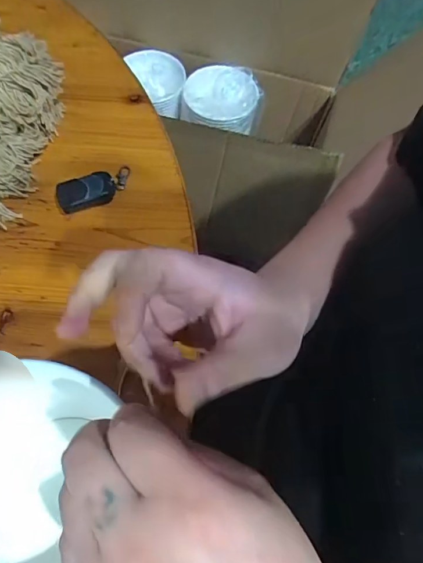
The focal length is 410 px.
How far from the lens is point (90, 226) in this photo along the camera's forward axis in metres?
0.438

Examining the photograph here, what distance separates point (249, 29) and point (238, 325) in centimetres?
130.8

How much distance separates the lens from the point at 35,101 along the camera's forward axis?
43.9 centimetres

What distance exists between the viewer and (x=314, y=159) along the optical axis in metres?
0.633

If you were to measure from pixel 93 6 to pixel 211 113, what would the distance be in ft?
1.026

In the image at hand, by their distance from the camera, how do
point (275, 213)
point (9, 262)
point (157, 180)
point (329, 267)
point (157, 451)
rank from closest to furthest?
point (157, 451)
point (329, 267)
point (9, 262)
point (157, 180)
point (275, 213)

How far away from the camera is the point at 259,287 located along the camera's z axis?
26.2 cm

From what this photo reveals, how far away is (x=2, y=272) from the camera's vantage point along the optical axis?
0.399 m

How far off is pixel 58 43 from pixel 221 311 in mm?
505

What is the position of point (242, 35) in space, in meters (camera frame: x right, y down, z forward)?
(0.073, -0.697, 1.328)

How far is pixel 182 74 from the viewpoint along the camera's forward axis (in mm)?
1003

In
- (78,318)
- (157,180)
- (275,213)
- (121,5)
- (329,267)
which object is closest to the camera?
(78,318)

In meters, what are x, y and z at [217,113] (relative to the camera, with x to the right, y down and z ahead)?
(0.003, -0.349, 0.946)

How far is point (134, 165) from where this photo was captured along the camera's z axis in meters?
0.485

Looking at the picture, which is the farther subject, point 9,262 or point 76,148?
point 76,148

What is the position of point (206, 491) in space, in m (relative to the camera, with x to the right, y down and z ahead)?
(-0.002, 0.080, 0.149)

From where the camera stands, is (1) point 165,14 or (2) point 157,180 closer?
(2) point 157,180

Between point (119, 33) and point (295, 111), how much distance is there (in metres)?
0.434

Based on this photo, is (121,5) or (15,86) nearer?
(15,86)

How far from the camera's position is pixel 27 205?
437 millimetres

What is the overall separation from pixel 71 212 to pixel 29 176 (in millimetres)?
64

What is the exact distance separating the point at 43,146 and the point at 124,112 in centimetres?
11.0

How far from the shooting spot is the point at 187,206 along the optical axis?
0.469 m
